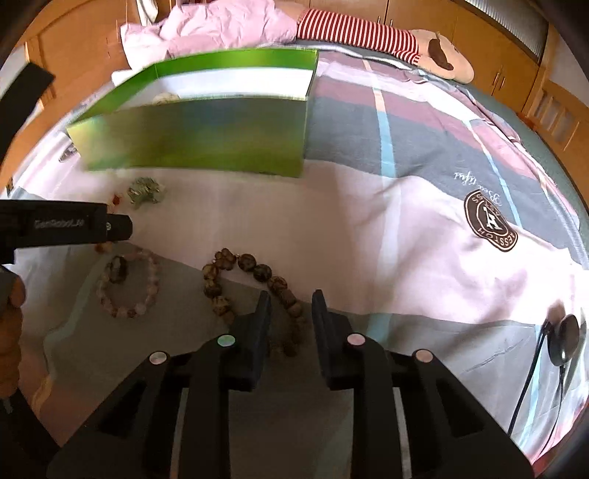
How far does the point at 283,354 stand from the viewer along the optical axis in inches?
4.45

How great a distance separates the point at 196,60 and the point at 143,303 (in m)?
0.342

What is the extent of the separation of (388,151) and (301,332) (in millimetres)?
200

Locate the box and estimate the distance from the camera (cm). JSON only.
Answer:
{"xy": [199, 140], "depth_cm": 16.0}

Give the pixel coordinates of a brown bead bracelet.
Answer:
(254, 280)

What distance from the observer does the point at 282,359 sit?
4.39 inches

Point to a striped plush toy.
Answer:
[387,44]

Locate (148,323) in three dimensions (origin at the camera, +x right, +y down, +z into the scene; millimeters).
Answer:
(-90, 53, 116)

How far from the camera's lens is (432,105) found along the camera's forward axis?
0.324 metres

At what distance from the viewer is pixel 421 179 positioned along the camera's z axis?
187 millimetres

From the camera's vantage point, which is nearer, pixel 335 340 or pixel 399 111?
pixel 335 340

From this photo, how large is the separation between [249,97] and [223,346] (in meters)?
0.142

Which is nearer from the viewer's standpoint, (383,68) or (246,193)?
(246,193)

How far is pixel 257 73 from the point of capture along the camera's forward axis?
26.6 centimetres

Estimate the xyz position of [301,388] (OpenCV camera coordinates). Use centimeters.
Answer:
(0.6, 7.9, 10.3)

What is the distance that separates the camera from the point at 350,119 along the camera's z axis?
9.77 inches

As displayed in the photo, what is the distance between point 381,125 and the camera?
0.247 m

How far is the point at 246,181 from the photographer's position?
0.592ft

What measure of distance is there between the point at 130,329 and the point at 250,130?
161 mm
